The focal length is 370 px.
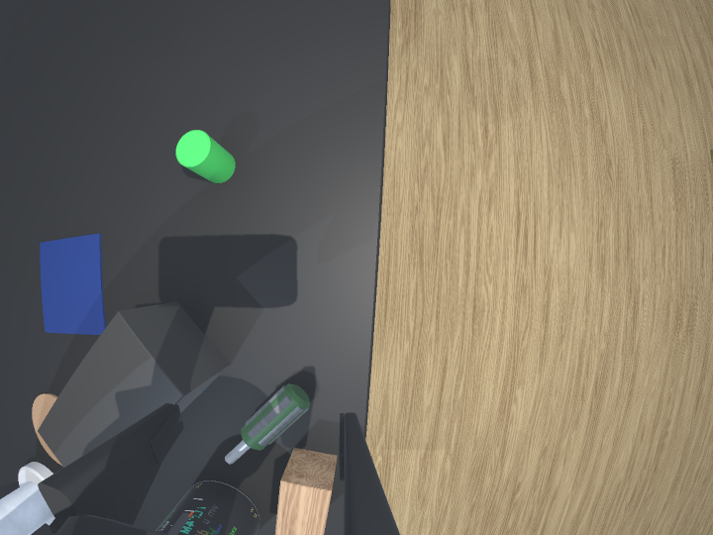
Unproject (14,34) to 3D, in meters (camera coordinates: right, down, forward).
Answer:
(-0.505, -0.345, 0.286)

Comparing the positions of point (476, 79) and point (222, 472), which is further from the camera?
point (476, 79)

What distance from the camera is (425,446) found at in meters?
1.08

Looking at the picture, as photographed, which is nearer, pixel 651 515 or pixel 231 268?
pixel 231 268

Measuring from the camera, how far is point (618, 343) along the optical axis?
1.07 m

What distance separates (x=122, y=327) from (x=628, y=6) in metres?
2.11

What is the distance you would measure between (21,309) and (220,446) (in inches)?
10.76

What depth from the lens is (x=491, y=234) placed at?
1.08 m

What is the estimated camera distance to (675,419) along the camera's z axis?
1053 mm

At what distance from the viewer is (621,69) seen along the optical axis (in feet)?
3.52

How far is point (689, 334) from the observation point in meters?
1.06

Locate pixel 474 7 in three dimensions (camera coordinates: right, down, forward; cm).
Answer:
(44.7, -98.3, 108.8)

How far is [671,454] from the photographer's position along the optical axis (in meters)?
1.05

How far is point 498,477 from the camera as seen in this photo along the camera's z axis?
107.4 centimetres

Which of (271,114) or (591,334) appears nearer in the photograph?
(271,114)

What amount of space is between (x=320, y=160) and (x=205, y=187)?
0.10 m

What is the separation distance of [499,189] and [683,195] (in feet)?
2.95
